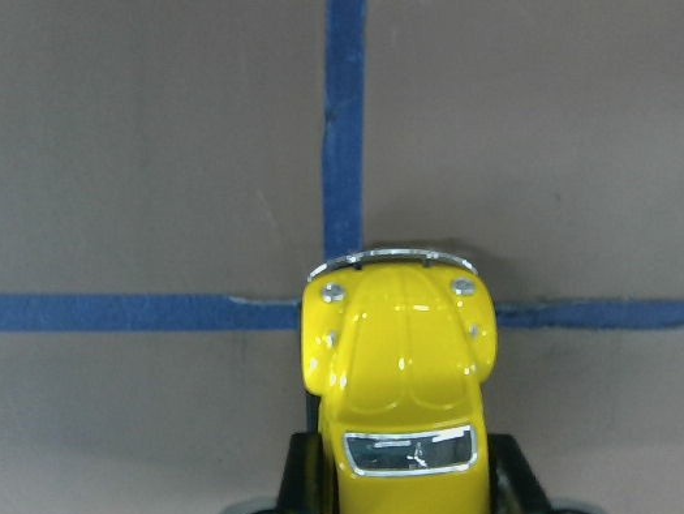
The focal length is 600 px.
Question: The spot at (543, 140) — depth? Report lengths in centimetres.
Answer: 16.4 cm.

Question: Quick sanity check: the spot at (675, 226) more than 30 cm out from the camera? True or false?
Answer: False.

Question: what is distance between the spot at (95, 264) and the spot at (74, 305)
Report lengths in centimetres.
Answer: 1.3 cm.

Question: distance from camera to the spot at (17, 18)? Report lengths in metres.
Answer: 0.149 m.

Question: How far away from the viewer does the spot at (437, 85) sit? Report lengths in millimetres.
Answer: 160 mm.

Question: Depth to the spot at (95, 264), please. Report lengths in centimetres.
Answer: 16.0 cm.

